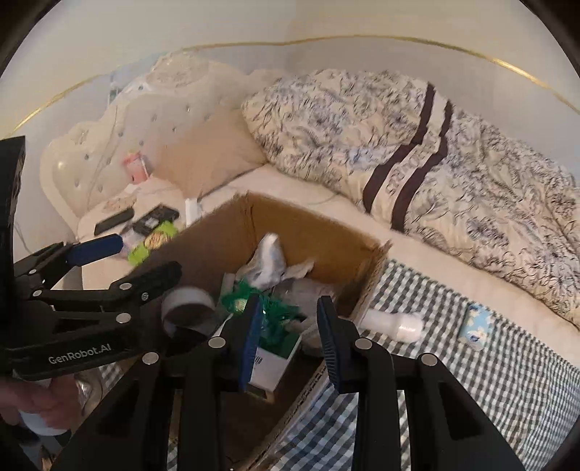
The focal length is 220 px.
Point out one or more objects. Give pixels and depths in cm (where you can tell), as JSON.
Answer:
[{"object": "box", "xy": [301, 224], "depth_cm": 29.3}, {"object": "checked cloth", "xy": [471, 380]}, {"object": "small blue pack", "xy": [475, 326]}, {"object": "green packet", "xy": [268, 311]}, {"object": "white bottle", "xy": [393, 324], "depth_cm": 27.6}]

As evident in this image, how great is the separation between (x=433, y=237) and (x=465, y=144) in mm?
476

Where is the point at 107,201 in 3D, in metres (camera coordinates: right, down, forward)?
(-0.750, -0.175, 0.683)

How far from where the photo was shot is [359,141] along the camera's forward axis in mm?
634

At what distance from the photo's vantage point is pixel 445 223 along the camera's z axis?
1.276 ft

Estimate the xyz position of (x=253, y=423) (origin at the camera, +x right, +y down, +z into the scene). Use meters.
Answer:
(-0.045, 0.221, 0.206)

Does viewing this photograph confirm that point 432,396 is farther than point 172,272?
No

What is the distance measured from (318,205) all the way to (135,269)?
45.5cm

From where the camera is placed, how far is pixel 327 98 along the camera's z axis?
0.641 meters

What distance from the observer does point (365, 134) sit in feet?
2.074

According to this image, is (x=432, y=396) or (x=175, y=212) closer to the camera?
(x=432, y=396)

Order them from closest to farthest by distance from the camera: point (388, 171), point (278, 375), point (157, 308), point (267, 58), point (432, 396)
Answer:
point (432, 396) < point (278, 375) < point (157, 308) < point (388, 171) < point (267, 58)

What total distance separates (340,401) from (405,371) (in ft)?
0.748

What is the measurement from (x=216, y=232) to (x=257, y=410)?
0.248 metres

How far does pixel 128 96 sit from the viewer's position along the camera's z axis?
0.633 meters

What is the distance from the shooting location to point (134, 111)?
0.683 m

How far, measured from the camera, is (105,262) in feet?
1.441

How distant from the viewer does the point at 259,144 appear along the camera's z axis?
0.726 meters
